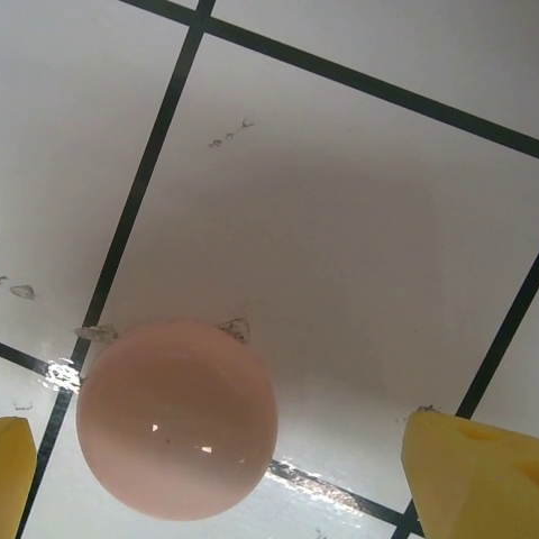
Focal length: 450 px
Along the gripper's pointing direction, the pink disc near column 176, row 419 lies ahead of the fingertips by 11 mm.
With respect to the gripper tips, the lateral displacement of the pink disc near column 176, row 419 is 9 mm to the left.
